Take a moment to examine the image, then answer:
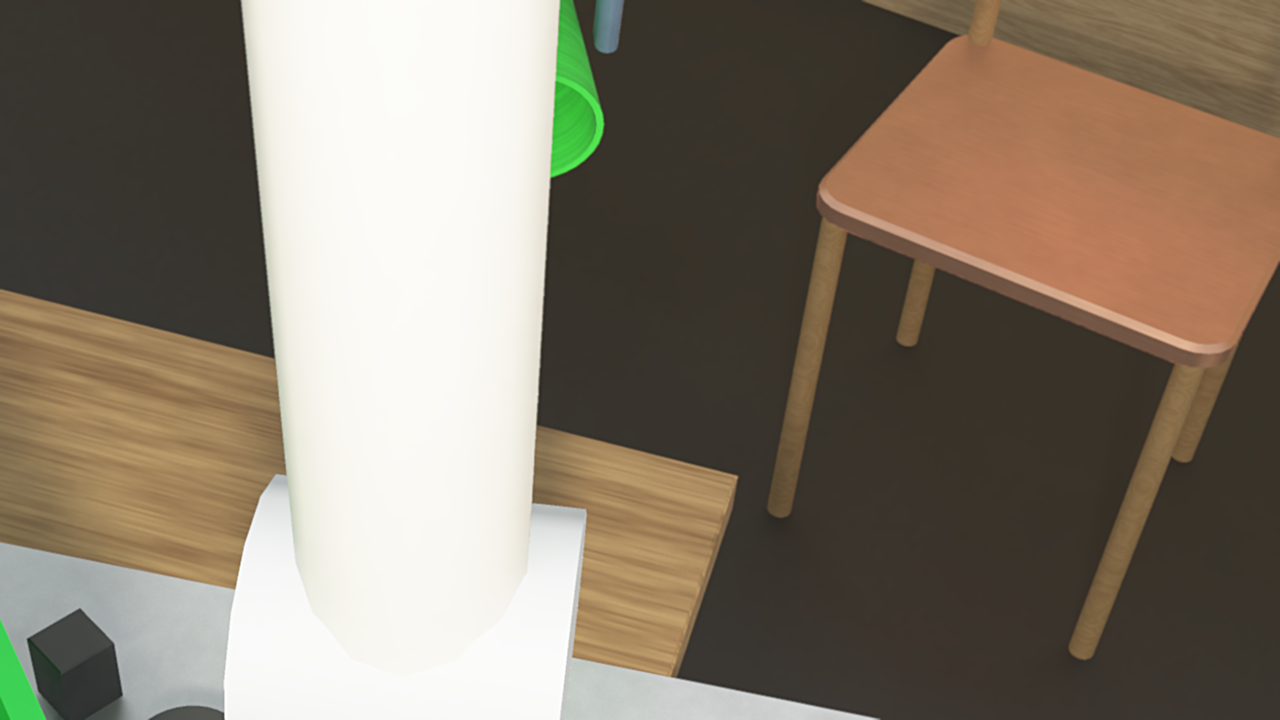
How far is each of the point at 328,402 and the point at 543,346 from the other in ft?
5.79

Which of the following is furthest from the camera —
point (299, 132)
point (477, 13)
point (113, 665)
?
point (113, 665)

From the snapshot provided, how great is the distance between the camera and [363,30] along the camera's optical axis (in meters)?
0.43

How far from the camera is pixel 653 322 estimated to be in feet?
7.72

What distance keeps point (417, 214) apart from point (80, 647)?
42.1 centimetres

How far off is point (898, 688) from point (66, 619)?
4.119 feet

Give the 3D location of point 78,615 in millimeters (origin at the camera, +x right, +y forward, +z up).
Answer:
(-259, 821, -118)

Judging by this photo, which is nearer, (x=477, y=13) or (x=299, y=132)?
(x=477, y=13)

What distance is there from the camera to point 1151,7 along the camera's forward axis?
2787mm

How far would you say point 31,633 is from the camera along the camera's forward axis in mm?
861

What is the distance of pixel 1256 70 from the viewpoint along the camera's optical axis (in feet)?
9.04

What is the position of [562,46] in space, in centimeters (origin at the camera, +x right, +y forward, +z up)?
(-3.5, 80.2, 14.1)

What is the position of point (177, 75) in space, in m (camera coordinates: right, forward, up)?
(-0.700, 2.697, 0.431)

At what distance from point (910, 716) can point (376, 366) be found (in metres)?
1.48

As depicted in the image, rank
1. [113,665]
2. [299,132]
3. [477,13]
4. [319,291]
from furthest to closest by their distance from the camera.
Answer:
[113,665] > [319,291] > [299,132] > [477,13]

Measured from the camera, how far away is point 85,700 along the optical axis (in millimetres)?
818

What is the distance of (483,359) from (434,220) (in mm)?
61

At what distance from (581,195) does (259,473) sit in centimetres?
163.1

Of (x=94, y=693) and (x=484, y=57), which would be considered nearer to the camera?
(x=484, y=57)

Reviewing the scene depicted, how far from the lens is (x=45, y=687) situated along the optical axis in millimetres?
823

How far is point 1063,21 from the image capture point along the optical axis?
2877 millimetres

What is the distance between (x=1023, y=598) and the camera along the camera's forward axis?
80.33 inches

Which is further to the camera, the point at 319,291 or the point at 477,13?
the point at 319,291
